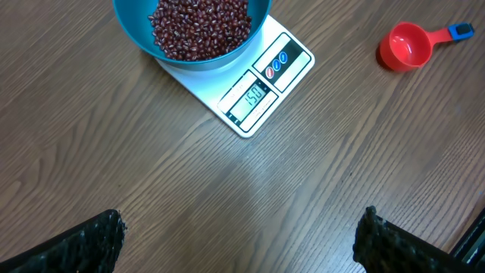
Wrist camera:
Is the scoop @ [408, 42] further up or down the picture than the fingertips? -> up
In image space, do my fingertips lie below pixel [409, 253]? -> no
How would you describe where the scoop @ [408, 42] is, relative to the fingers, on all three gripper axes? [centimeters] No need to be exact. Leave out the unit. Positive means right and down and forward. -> (24, -4, 30)
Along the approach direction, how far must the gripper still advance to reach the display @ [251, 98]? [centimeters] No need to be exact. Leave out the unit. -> 25
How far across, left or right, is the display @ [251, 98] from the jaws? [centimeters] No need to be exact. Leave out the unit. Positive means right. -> 1
